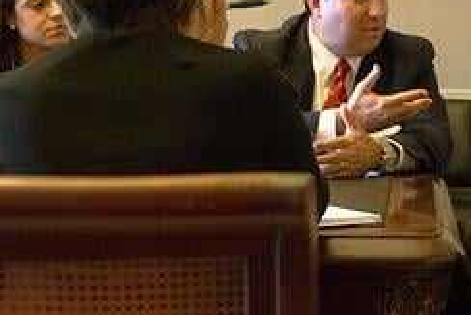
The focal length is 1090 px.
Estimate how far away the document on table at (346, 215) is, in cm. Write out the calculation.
Edges: (321, 217), (382, 217)
Actual size ≈ 10.5 cm
Size in the image = 382 − 321 = 61 px
Depth = focal length × actual size ÷ size in the image = 1090 × 10.5 ÷ 61 = 187.6 cm
